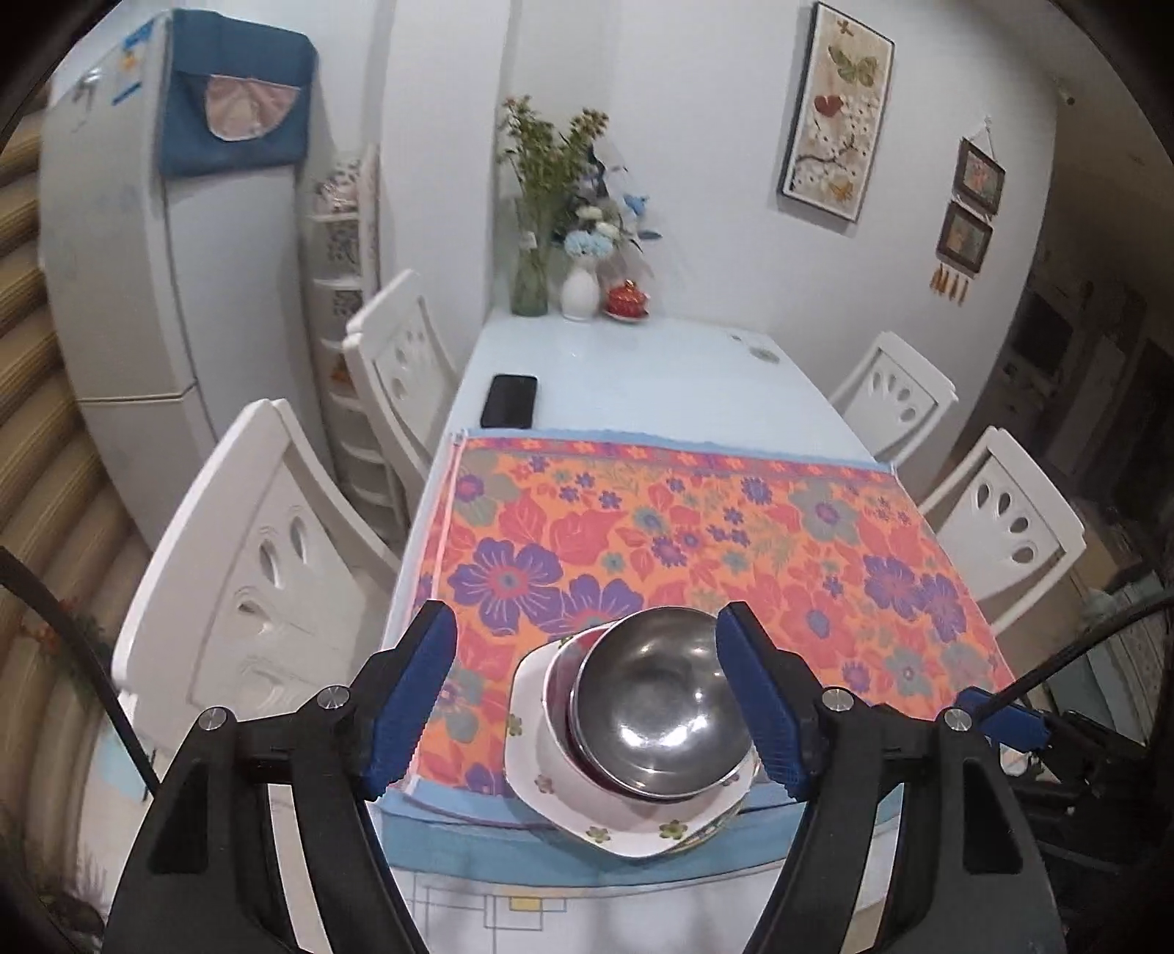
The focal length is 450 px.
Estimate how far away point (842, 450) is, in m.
0.757
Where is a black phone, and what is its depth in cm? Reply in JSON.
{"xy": [511, 401], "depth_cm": 70.2}
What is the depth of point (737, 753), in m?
0.228
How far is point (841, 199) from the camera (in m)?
0.883
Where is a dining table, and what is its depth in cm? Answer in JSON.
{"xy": [661, 382], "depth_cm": 84.0}
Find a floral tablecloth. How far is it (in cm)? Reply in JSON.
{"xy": [734, 529], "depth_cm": 53.9}
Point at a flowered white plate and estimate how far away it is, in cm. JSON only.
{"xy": [624, 830], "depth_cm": 24.4}
